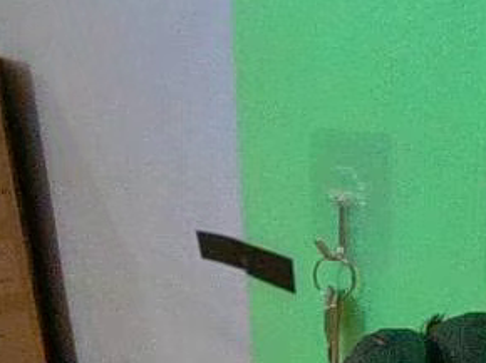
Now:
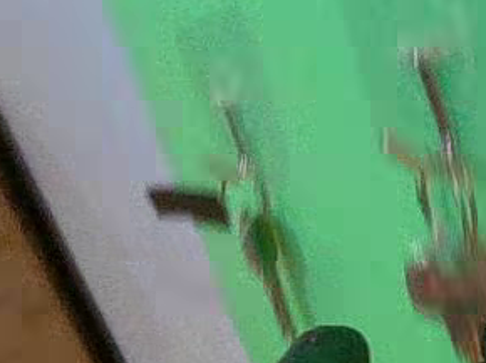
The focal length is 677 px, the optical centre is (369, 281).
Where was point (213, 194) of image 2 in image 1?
[289, 257]
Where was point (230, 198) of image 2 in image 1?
[308, 267]
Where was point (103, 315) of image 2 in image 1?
[72, 322]
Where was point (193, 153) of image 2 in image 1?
[281, 221]
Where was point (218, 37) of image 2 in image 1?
[356, 150]
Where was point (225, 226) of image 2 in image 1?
[289, 287]
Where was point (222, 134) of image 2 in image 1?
[323, 217]
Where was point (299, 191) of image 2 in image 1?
[388, 283]
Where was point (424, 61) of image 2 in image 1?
out of view
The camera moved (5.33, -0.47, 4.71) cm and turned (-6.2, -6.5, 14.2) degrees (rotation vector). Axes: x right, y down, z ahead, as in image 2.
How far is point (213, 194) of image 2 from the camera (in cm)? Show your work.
Match in image 1: (289, 257)
Lens distortion: small
With the camera's turn undone = (289, 257) rotated by (6.2, 6.5, -14.2) degrees = (353, 195)
Parallax in x = 353 − 213 = 140 px
Pixels from centre = 353 − 369 = -16 px
Depth = (focal length × move right − pixels from centre × move ahead) ÷ parallax = (677 × 5.33 − (-16) × 4.71) ÷ 140 = (3608.41 − (-75.36)) ÷ 140 = 3683.77 ÷ 140 = 26.3 cm
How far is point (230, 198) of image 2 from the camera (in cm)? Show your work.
Match in image 1: (308, 267)
Lens distortion: small
With the camera's turn undone = (308, 267) rotated by (6.2, 6.5, -14.2) degrees = (373, 200)
Parallax in x = 373 − 230 = 143 px
Pixels from centre = 373 − 369 = 4 px
Depth = (focal length × move right − pixels from centre × move ahead) ÷ parallax = (677 × 5.33 − 4 × 4.71) ÷ 143 = (3608.41 − 18.84) ÷ 143 = 3589.57 ÷ 143 = 25.1 cm
